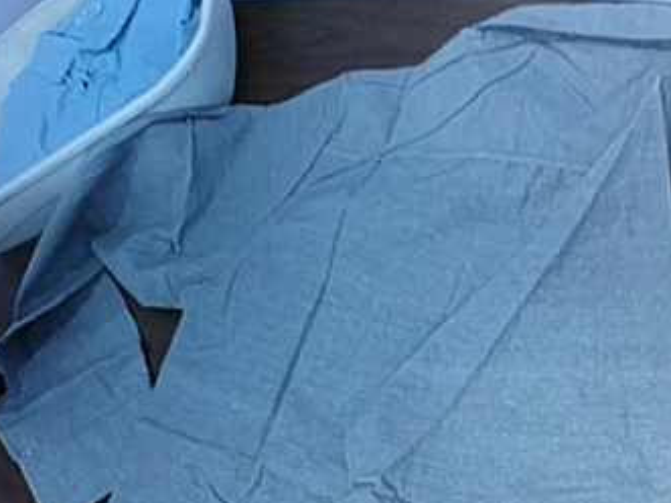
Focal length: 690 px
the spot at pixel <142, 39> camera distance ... 55.4 centimeters
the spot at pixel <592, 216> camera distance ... 32.9 centimeters
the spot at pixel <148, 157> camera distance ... 48.1 centimeters
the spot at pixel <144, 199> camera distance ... 48.8 centimeters
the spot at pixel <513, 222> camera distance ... 35.6 centimeters
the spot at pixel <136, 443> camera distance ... 41.4 centimeters
